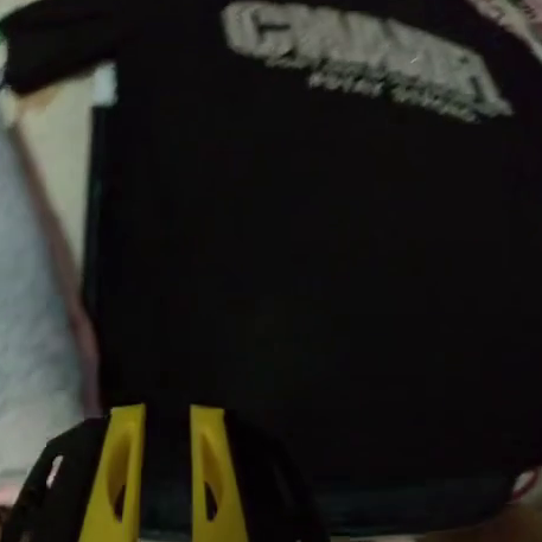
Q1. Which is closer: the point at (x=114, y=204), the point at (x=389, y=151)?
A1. The point at (x=114, y=204)

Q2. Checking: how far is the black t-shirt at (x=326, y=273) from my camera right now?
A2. Roughly 0.297 m

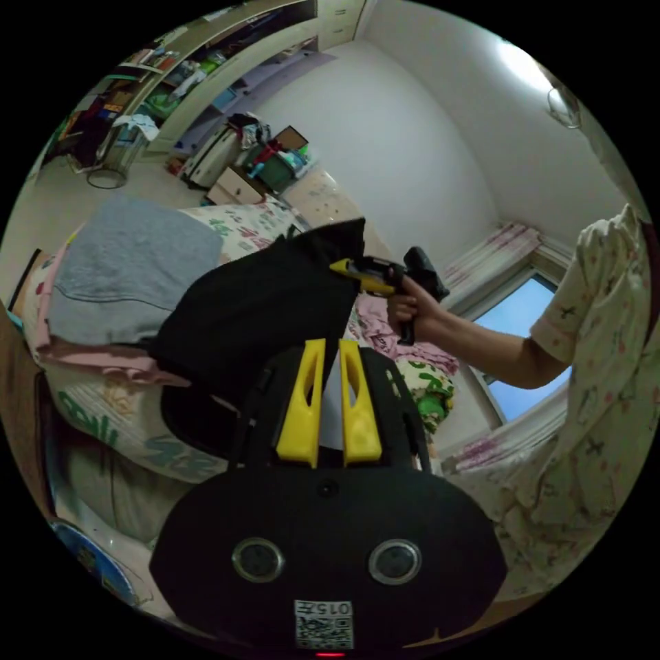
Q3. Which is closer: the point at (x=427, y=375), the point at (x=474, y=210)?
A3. The point at (x=427, y=375)

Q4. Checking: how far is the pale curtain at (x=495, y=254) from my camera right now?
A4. Roughly 1.684 m

